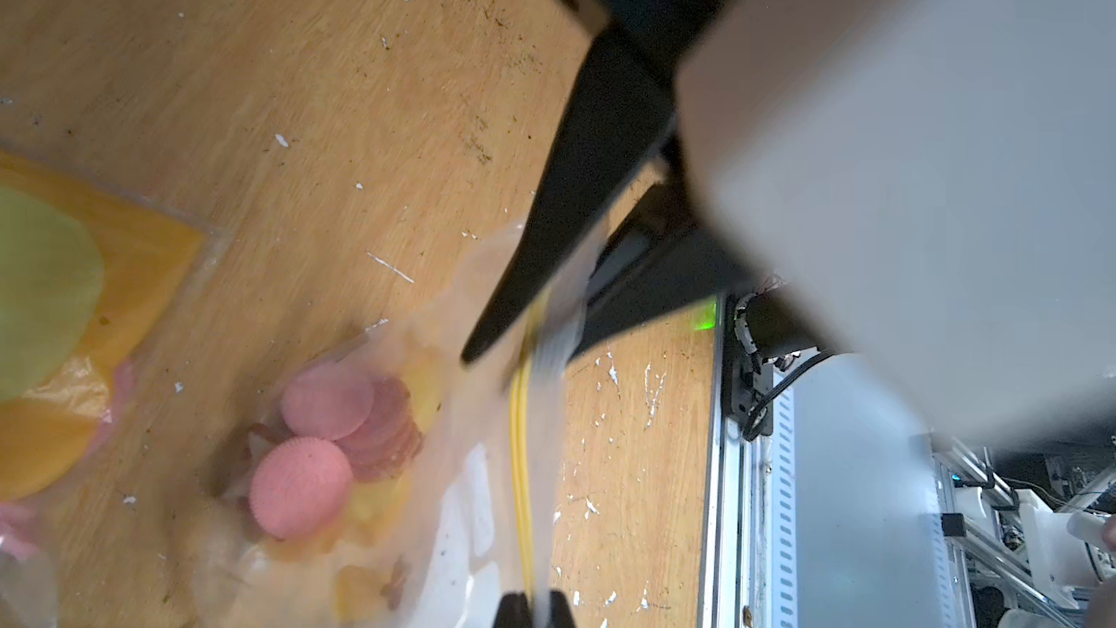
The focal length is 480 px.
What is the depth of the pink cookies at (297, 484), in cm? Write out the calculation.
Actual size ≈ 4.0 cm
Endpoints: (269, 453), (330, 521)
Apparent size = √((330 - 269)² + (521 - 453)²) = 91 px
Distance = focal length × actual size / apparent size = 480 × 4.0 / 91 = 21.1 cm
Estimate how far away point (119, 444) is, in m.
0.202
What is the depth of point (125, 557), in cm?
19.5
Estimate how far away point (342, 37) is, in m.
0.311
